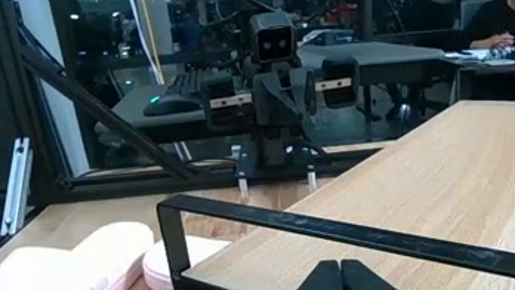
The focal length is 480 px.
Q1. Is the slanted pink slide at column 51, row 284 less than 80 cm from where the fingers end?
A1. Yes

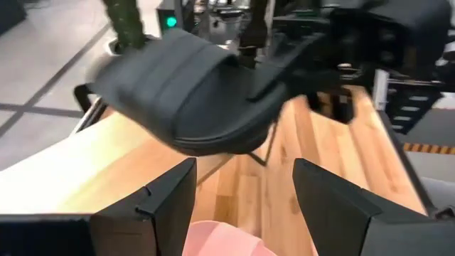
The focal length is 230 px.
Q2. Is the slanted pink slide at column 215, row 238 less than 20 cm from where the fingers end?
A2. No

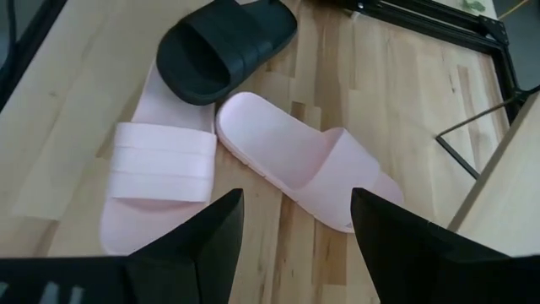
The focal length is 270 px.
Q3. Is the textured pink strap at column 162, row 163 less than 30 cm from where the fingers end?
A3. Yes

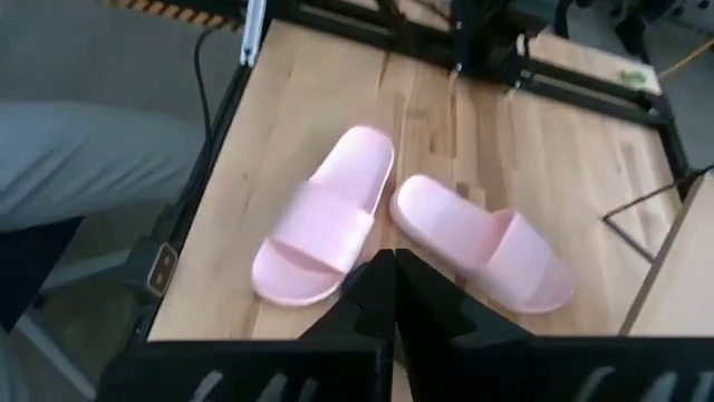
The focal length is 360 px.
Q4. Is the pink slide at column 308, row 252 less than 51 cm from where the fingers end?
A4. Yes

